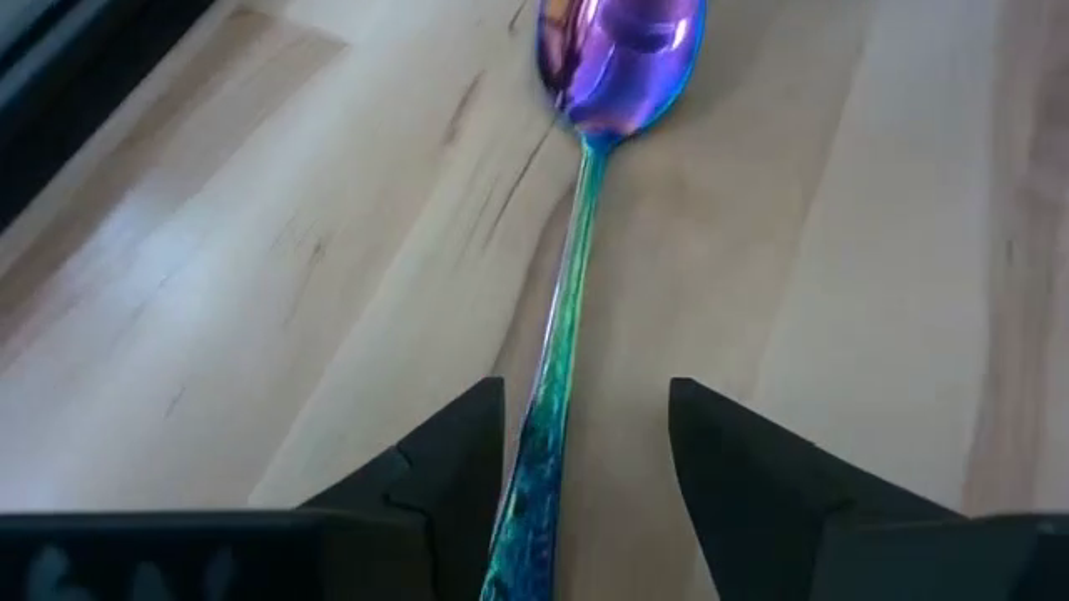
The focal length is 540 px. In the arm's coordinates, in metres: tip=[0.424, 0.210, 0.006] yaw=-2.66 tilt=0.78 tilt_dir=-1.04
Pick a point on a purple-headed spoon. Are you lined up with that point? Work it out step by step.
Purple-headed spoon: at (577, 251)
Spot straight below the gripper: (588, 408)
Error right in the picture ≈ -0.002 m
Error up in the picture ≈ 0.038 m
Picture right, in the arm's axes = (cos(yaw), sin(yaw)) = (cos(-2.66), sin(-2.66)) = (-0.886, -0.463)
Picture up, in the arm's axes = (-sin(yaw), cos(yaw)) = (0.463, -0.886)
Move = error right * picture right + error up * picture up = -0.002 * (-0.886, -0.463) + 0.038 * (0.463, -0.886) = (0.019, -0.033) m
Target = tip + move = (0.424, 0.210) + (0.019, -0.033) = (0.443, 0.177) m
Distance to move = sqrt(0.019^2 + (-0.033)^2) = 0.038 m
Lined up (within 0.02 m)? 0.038 >= 0.02, so no
